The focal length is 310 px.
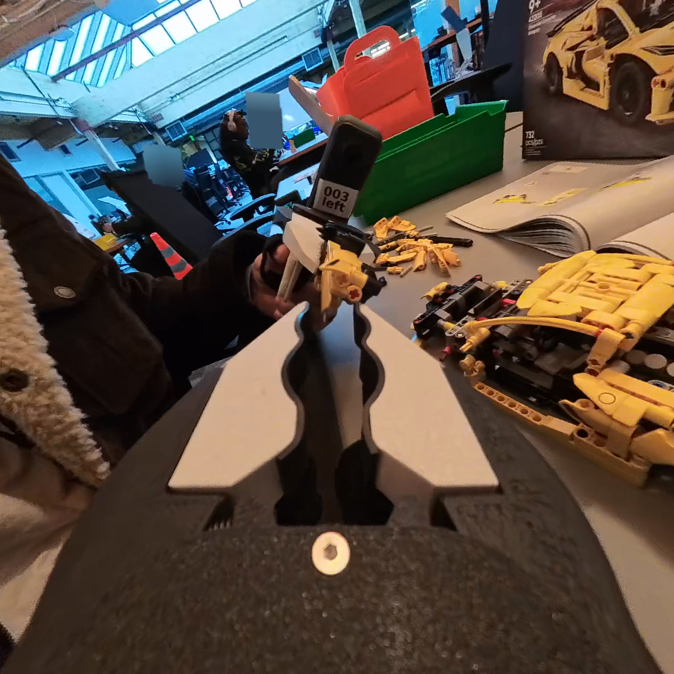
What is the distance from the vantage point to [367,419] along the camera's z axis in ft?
0.260

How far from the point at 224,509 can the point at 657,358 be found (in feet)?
0.675

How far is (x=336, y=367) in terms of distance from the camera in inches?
12.28

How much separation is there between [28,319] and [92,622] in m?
0.244

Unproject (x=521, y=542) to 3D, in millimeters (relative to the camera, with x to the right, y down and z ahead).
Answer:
(32, 36, 54)

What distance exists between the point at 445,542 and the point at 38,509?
294 millimetres

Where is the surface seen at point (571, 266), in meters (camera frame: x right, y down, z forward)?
(0.146, -0.044, 0.194)

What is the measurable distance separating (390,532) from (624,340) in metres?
0.163

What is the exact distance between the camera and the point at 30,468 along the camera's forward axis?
0.220 metres

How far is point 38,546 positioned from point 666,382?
39.9 cm

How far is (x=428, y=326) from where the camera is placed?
0.284 metres

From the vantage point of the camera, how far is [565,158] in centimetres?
49.3

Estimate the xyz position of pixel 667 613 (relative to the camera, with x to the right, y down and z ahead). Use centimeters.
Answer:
(12.8, 10.7, 12.0)

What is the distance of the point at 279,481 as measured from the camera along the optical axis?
70 millimetres

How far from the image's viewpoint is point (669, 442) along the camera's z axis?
12.8 cm

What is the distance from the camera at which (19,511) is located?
0.677 ft

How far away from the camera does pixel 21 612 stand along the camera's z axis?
19.3 cm
